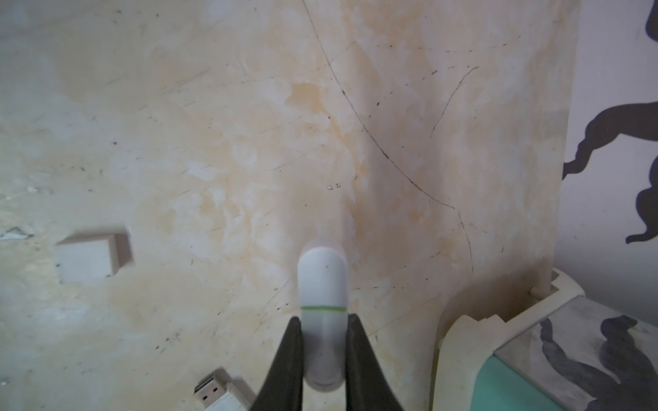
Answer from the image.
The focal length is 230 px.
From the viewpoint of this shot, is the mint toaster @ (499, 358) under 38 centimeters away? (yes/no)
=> yes
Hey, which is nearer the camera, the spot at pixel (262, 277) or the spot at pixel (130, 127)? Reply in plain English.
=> It's the spot at pixel (130, 127).
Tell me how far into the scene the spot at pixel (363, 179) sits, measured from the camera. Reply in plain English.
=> About 14.9 centimeters from the camera.
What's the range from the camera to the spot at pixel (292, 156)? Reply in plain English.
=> 12.8 centimeters.
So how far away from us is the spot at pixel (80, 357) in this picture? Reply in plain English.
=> I'd say 10.7 centimeters.
